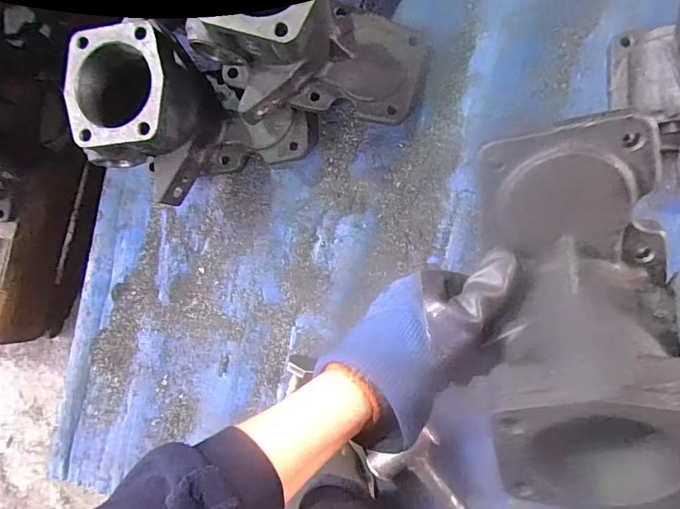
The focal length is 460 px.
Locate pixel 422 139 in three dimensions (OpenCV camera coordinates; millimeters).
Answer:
(83, -116, 466)

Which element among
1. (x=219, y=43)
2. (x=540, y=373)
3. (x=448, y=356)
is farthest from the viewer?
(x=219, y=43)

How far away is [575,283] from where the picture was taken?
27.3cm

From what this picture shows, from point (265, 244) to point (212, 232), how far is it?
64mm

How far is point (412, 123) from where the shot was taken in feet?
1.530

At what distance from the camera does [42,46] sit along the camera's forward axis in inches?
21.17

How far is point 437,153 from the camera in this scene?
46.3cm

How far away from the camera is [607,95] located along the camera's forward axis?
1.379 ft

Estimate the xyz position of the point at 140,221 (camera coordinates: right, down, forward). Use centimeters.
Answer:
(-22.8, -3.8, 52.4)

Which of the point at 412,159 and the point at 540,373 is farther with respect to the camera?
the point at 412,159

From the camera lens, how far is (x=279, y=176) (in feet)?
1.605

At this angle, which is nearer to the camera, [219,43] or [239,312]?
[219,43]

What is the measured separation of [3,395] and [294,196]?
627 mm

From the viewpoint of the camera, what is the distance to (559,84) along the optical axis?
0.433 metres

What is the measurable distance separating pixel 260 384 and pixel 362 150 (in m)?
0.271

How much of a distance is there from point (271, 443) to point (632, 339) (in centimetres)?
19.9

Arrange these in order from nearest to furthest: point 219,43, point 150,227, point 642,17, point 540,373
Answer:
1. point 540,373
2. point 219,43
3. point 642,17
4. point 150,227

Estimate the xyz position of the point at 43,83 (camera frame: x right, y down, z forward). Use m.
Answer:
(-0.345, -0.199, 0.534)

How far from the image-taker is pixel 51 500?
2.363 ft

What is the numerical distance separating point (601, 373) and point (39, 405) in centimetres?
78.2

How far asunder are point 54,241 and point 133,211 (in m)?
0.214

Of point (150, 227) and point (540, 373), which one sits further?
point (150, 227)

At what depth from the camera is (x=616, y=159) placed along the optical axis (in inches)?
10.14
